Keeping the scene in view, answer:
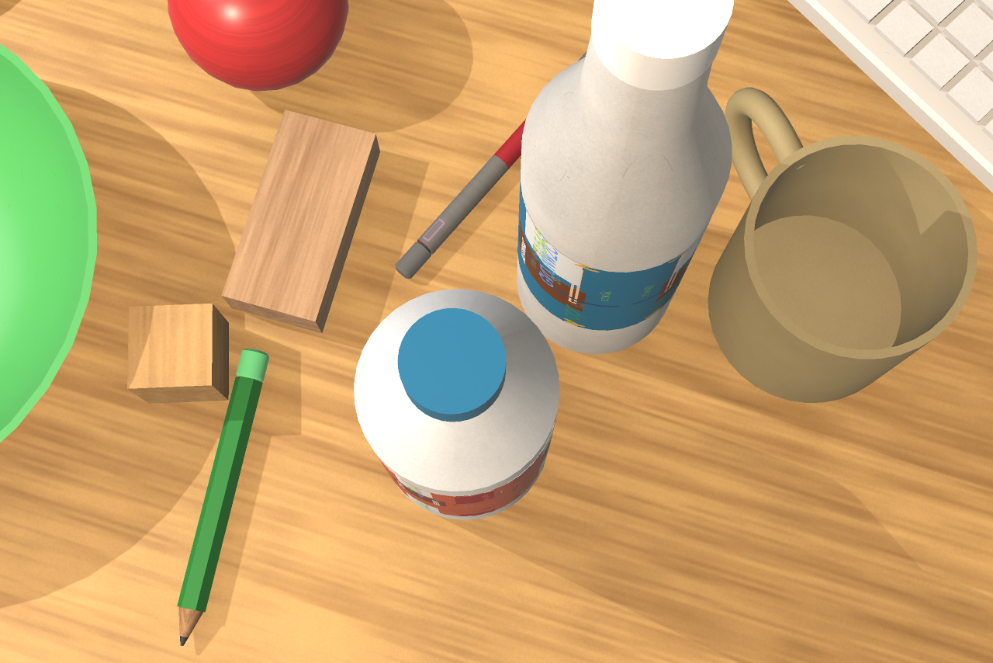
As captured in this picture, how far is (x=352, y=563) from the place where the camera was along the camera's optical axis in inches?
19.40

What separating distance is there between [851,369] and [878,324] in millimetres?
70

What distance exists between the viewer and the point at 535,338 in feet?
1.346

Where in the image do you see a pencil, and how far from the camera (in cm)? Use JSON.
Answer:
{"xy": [221, 490], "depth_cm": 48.9}

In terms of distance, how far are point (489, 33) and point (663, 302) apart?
0.147m

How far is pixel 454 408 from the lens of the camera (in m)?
0.369

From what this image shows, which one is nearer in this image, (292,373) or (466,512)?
(466,512)

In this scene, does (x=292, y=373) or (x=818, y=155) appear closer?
(x=818, y=155)

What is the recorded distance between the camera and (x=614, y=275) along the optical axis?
40.1cm

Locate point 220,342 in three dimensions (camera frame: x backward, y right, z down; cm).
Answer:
(-49.6, -10.2, 0.4)

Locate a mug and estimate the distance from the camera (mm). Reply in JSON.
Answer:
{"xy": [835, 258], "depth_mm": 514}

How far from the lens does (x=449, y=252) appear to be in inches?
20.45

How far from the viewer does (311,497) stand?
0.498 metres

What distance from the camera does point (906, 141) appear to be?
0.529m

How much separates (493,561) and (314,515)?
6.8cm

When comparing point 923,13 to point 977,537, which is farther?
point 923,13

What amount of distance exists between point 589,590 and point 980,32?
0.859 feet

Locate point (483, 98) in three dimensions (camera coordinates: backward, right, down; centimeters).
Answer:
(-53.4, -0.5, -9.3)

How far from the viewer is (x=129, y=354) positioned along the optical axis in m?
0.480
